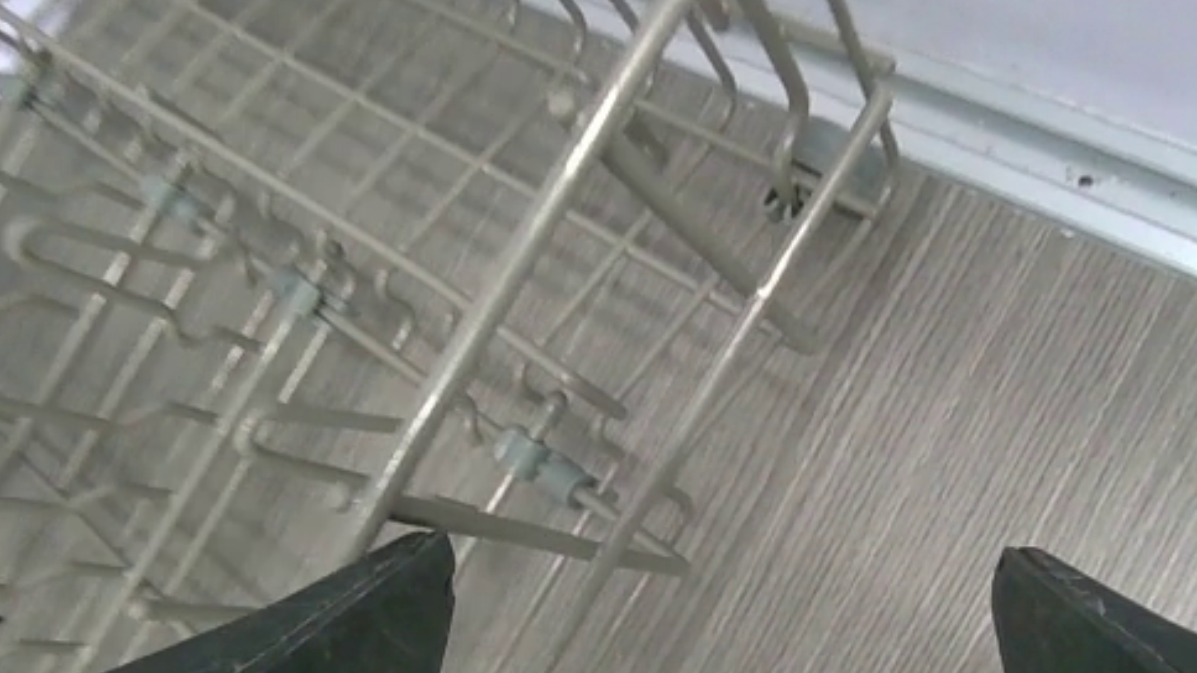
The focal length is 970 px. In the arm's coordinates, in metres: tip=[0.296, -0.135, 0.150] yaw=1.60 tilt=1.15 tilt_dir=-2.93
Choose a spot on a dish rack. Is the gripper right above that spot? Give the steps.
Dish rack: pixel (354, 221)
Spot straight below the gripper: (899, 628)
Offset right in the image ≈ -0.195 m
Offset up in the image ≈ 0.151 m
Image right, in the arm's axes = (cos(yaw), sin(yaw)) = (cos(1.60), sin(1.60)) = (-0.029, 1.000)
Image up, in the arm's axes = (-sin(yaw), cos(yaw)) = (-1.000, -0.029)
Move = offset right × image right + offset up × image up = -0.195 × (-0.029, 1.000) + 0.151 × (-1.000, -0.029) = (-0.145, -0.199) m
Goal = tip + move = (0.296, -0.135) + (-0.145, -0.199) = (0.151, -0.334) m
Distance to move = √((-0.145)² + (-0.199)²) = 0.246 m
Lined up (within 0.02 m)? 0.246 ≥ 0.02, so no
